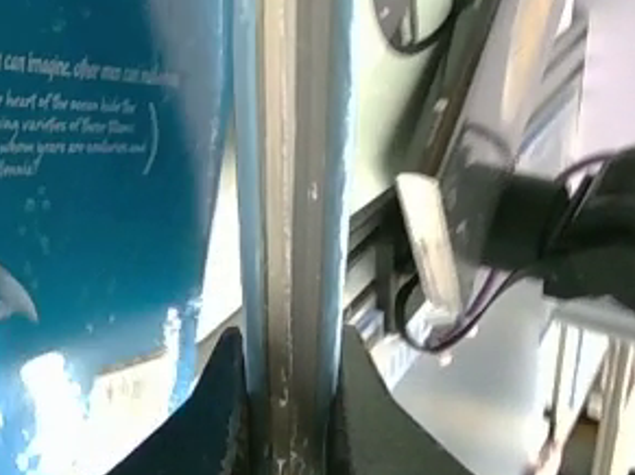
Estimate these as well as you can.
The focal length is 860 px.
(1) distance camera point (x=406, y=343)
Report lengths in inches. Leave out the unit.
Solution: 19.7
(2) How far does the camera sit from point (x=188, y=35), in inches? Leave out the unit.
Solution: 9.5
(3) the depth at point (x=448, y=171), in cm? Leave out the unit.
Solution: 34.2
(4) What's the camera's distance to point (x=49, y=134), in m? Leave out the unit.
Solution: 0.206
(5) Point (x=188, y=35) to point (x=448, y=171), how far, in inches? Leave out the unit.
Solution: 5.4
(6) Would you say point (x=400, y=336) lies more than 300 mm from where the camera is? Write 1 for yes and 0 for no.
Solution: 1
